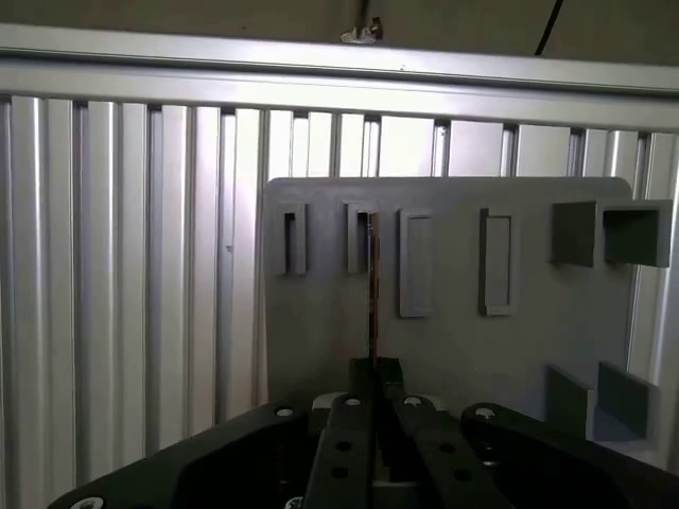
Q1. From this vantage point, how far off is pixel [155, 417]? (Unit: millimeters)
A1. 240 millimeters

Q2. Need depth of pixel [286, 328] from the camera. (Unit: millimeters)
A2. 230 millimeters

Q3. What distance separates pixel [278, 195] from the camera? (Unit: millimeters)
A3. 220 millimeters

Q4. Give me the range from the camera to pixel [146, 178]. (Unit: millimeters)
A4. 229 millimeters

Q5. How far are pixel [278, 195] and pixel [18, 147] from each other? (Unit: millimeters)
A5. 144 millimeters

Q6. How far is pixel [267, 100] beyond pixel [135, 473] as seen from the camera? (Unit: millimeters)
A6. 144 millimeters

